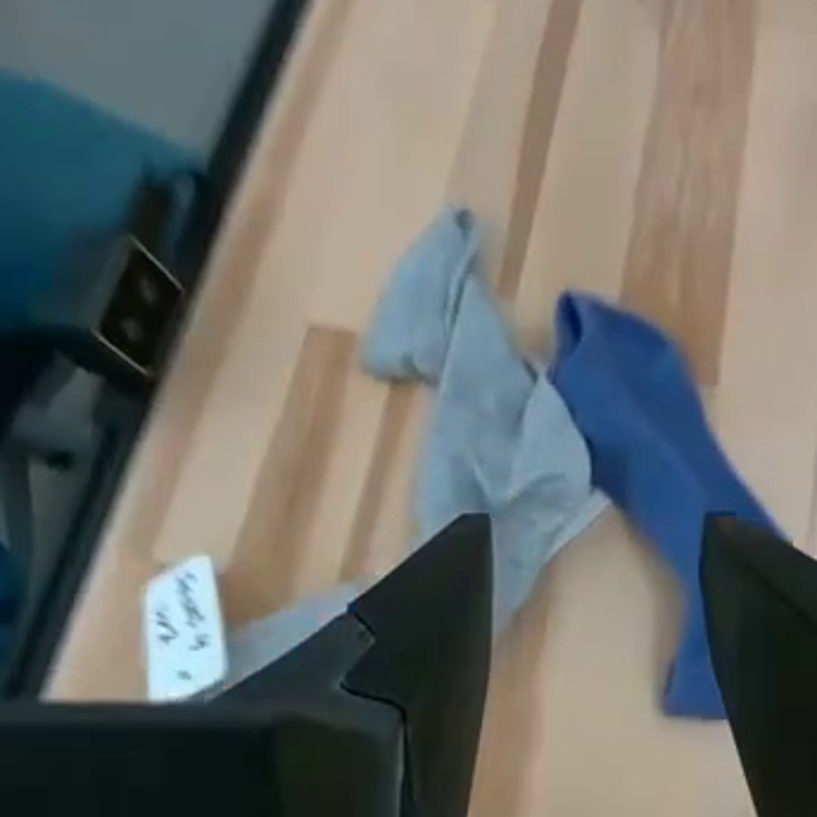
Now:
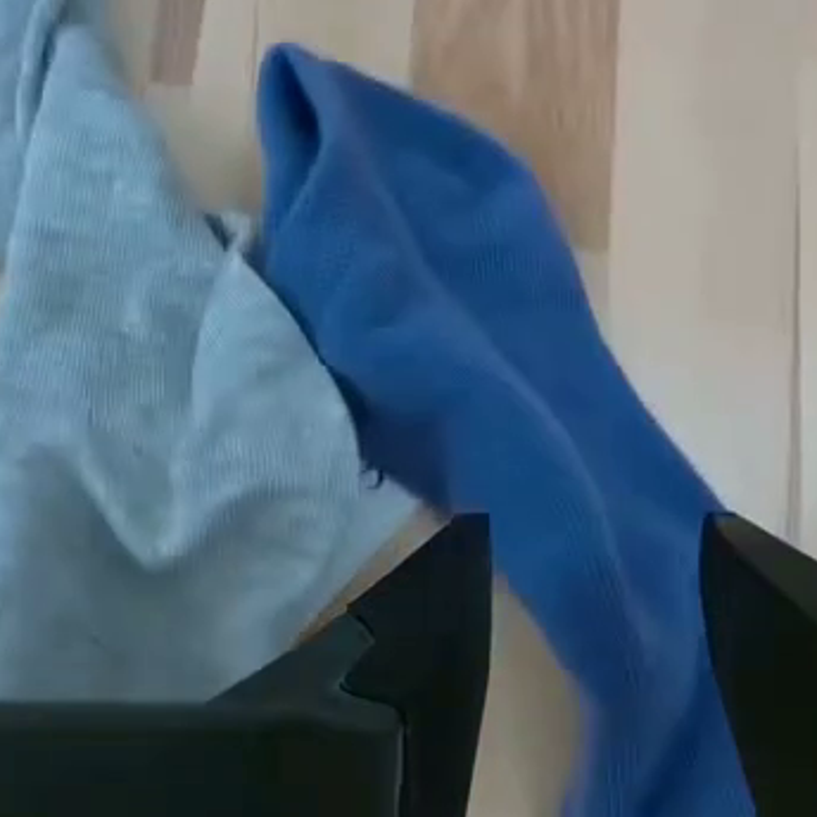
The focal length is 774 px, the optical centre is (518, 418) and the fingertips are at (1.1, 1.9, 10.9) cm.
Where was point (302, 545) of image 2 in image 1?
[561, 503]
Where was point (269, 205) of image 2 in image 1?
[557, 358]
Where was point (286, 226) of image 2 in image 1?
[564, 368]
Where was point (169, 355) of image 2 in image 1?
[505, 419]
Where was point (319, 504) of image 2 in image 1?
[569, 491]
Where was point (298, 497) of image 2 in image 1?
[562, 481]
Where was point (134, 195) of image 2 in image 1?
[494, 351]
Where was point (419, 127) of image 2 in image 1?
[624, 324]
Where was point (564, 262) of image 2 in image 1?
[692, 390]
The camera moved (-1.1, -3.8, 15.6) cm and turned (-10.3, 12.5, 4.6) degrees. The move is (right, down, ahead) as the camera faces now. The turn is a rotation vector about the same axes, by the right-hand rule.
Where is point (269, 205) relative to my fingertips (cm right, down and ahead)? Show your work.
Same point in image 1: (557, 358)
Lens distortion: small
With the camera's turn undone = (557, 358) rotated by (10.3, -12.5, -4.6) degrees = (374, 216)
Parallax in x = 374 - 269 = 105 px
Pixels from centre = 374 - 518 = -144 px
Depth = (focal length × move right - pixels from centre × move ahead) / parallax = (774 × (-1.1) - (-144) × 15.6) / 105 = (-851.4 - (-2246.4)) / 105 = 1395 / 105 = 13.3 cm
Right of the camera = (x - centre x) × depth / focal length = (269 - 518) × 13.3 / 774 = -4.3 cm
Down from the camera = (y - centre y) × depth / focal length = (205 - 418) × 13.3 / 774 = -3.7 cm
From the fingertips = (right, down, depth) - fingertips = (-4.3, -3.7, 13.3) - (1.1, 1.9, 10.9) = (-5.4, -5.6, 2.4) cm
If I closed now, would that point be between the fingertips? no
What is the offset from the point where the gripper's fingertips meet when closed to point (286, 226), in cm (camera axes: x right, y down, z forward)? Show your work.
Same point in image 1: (564, 368)
Lens distortion: small
With the camera's turn undone = (564, 368) rotated by (10.3, -12.5, -4.6) degrees = (382, 226)
Parallax in x = 382 - 286 = 96 px
Pixels from centre = 382 - 518 = -136 px
Depth = (focal length × move right - pixels from centre × move ahead) / parallax = (774 × (-1.1) - (-136) × 15.6) / 96 = (-851.4 - (-2121.6)) / 96 = 1270.2 / 96 = 13.2 cm
Right of the camera = (x - centre x) × depth / focal length = (286 - 518) × 13.2 / 774 = -4.0 cm
Down from the camera = (y - centre y) × depth / focal length = (226 - 418) × 13.2 / 774 = -3.3 cm
From the fingertips = (right, down, depth) - fingertips = (-4.0, -3.3, 13.2) - (1.1, 1.9, 10.9) = (-5.1, -5.2, 2.3) cm
If I closed now, would that point be between the fingertips? no
